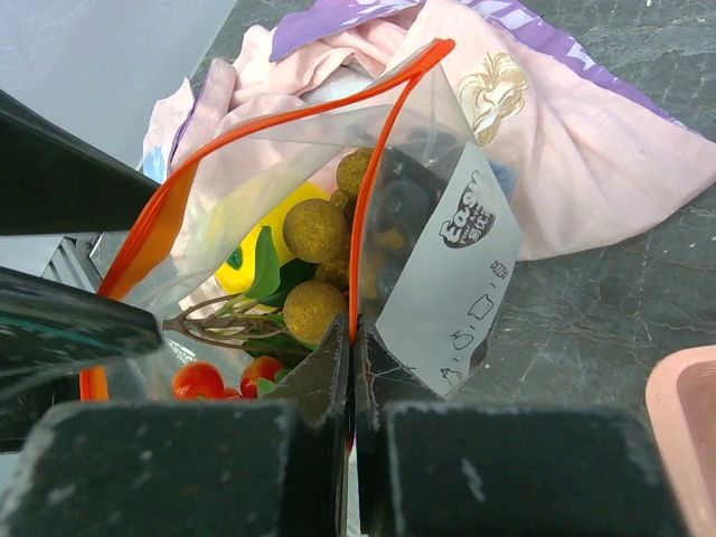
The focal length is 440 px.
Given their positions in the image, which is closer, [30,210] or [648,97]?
[30,210]

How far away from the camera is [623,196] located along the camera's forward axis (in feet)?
0.82

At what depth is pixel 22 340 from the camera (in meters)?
0.10

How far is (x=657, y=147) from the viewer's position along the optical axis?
248mm

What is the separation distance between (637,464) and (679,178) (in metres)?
0.27

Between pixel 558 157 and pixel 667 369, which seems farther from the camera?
pixel 558 157

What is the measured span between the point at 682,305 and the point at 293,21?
0.40m

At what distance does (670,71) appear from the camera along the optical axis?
0.27 m

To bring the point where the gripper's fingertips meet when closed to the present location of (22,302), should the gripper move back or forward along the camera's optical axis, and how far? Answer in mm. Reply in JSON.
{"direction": "back", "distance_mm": 60}

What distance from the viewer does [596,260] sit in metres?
0.27

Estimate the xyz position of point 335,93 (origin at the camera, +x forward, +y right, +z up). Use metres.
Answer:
(0.398, -0.021, 0.161)

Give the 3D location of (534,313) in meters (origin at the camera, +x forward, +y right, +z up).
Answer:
(0.277, 0.112, -0.028)

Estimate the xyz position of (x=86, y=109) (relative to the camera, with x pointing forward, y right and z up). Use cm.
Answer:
(58.5, -36.7, 21.8)

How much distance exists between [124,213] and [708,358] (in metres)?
0.21

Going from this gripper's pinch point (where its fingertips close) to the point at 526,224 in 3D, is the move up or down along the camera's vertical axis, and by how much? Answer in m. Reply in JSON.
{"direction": "up", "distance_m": 0.046}

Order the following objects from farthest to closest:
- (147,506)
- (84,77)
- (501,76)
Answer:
(84,77)
(501,76)
(147,506)

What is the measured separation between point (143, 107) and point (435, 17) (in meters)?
0.48

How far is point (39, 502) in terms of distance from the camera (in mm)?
30

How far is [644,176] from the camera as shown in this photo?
0.811 ft

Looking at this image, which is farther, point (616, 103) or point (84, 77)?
point (84, 77)

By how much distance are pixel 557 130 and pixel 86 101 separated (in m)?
0.60

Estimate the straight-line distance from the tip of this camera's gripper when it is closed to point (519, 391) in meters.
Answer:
0.17

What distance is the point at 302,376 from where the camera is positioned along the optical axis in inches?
3.59

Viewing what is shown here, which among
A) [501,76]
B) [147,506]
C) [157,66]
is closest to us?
[147,506]

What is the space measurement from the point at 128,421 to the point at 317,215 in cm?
14.3

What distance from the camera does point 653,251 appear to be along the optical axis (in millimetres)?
251

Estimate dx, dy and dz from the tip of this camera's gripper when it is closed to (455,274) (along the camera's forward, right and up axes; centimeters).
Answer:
(2.1, 4.0, 1.5)
